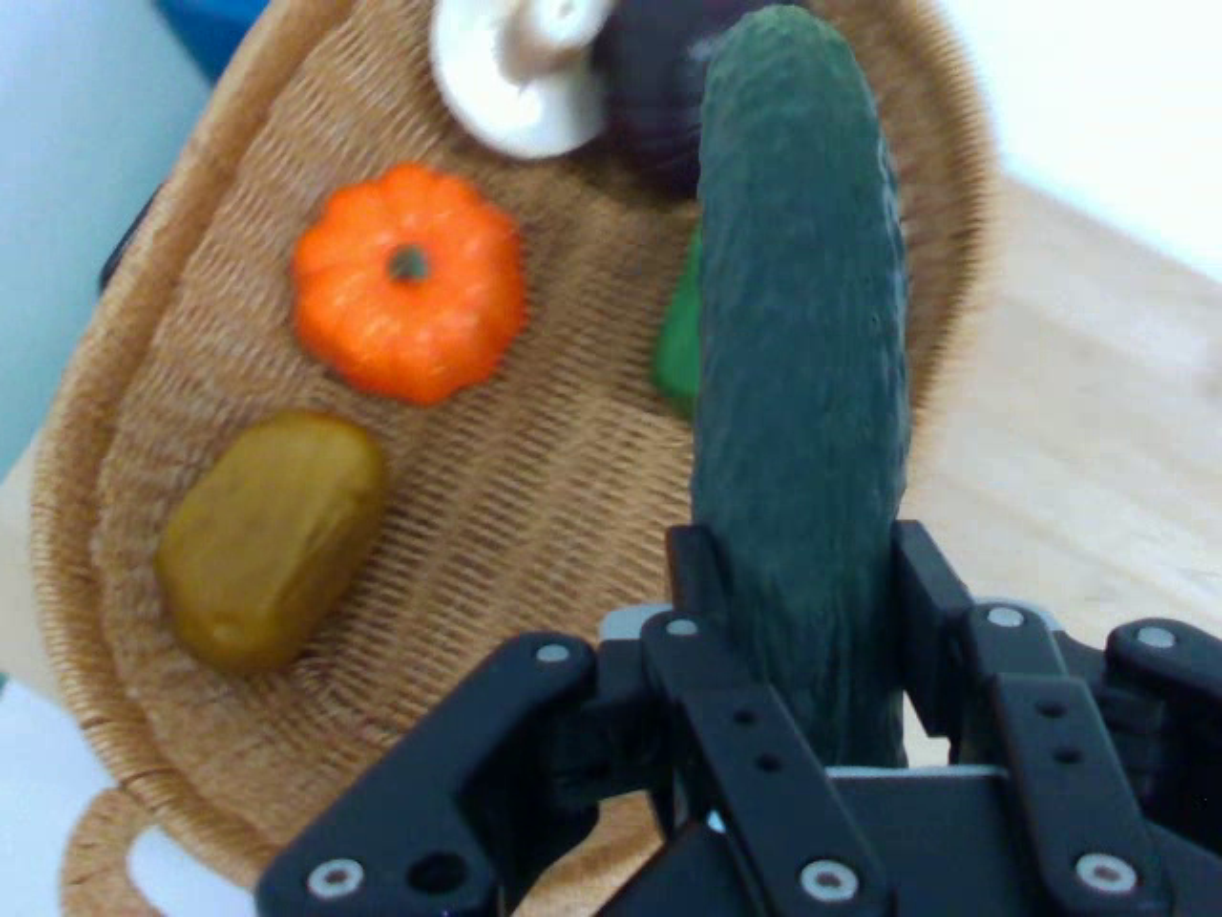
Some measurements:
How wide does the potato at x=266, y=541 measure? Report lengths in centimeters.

Approximately 6.2 centimeters.

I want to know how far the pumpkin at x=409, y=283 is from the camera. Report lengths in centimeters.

The pumpkin at x=409, y=283 sits about 38.7 centimeters away.

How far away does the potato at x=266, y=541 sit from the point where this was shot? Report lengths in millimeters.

Roughly 380 millimeters.

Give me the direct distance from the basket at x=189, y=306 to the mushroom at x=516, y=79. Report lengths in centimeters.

Roughly 14.1 centimeters in a straight line.

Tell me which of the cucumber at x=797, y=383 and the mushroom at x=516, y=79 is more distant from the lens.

The mushroom is the farther one.

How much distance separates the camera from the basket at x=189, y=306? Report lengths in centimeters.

The basket at x=189, y=306 sits about 40.8 centimeters away.

